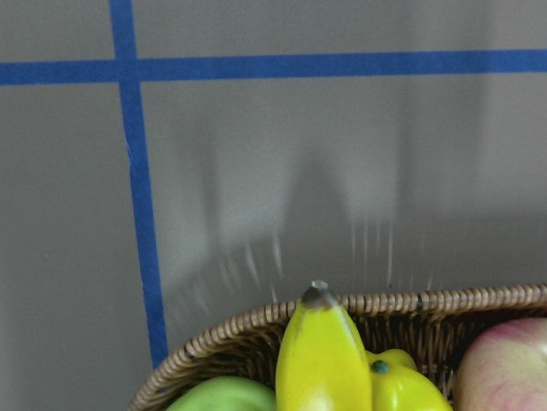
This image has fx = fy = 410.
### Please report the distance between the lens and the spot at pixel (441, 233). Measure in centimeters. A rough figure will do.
~21 cm

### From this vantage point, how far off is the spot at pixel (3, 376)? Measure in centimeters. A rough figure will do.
~23 cm

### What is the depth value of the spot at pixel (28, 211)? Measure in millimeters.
~207 mm

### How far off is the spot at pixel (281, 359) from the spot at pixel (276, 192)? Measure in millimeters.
~82 mm

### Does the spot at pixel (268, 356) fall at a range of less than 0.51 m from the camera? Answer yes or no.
Yes

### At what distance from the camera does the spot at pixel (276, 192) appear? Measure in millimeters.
~203 mm

